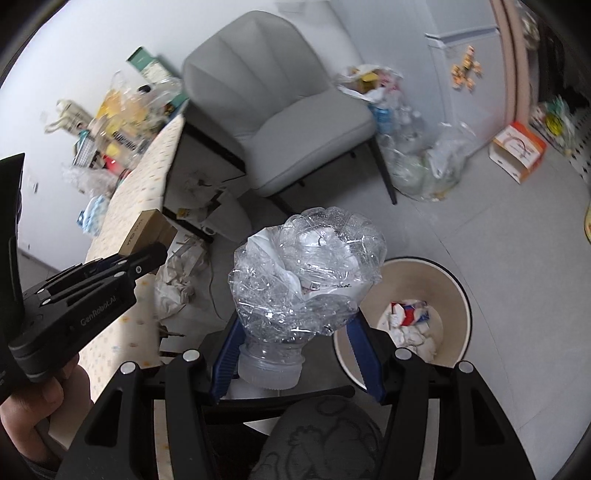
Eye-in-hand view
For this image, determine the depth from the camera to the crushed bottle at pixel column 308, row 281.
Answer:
10.0 cm
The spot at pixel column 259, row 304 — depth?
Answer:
10.1 cm
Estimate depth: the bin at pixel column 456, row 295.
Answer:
30.6 cm
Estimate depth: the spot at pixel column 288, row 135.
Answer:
66.9 cm
